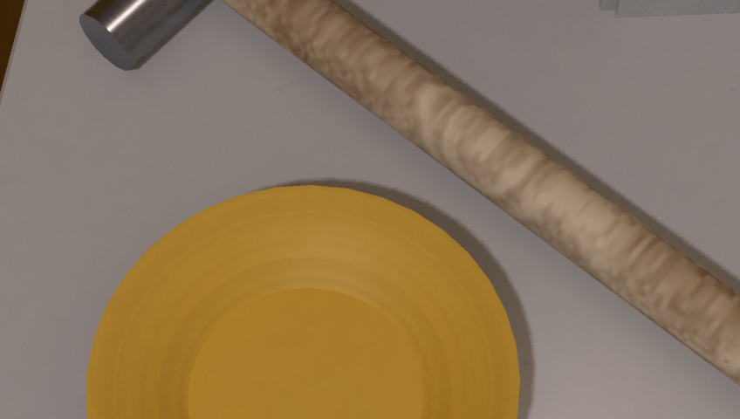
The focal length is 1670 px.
1. i need the depth for pixel (612, 168)
A. 0.96 m B. 0.60 m
B. 0.60 m
2. Depth to pixel (414, 18), please.
A. 1.23 m B. 0.63 m C. 2.40 m
B. 0.63 m
3. distance from camera to pixel (517, 376)?
A. 1.14 m B. 0.54 m C. 0.12 m D. 0.26 m
B. 0.54 m
4. Does pixel (232, 334) lie beyond 0.2 m of the camera?
A. Yes B. No
A. Yes
5. depth of pixel (44, 60)
A. 0.63 m B. 1.24 m C. 0.32 m D. 2.43 m
A. 0.63 m
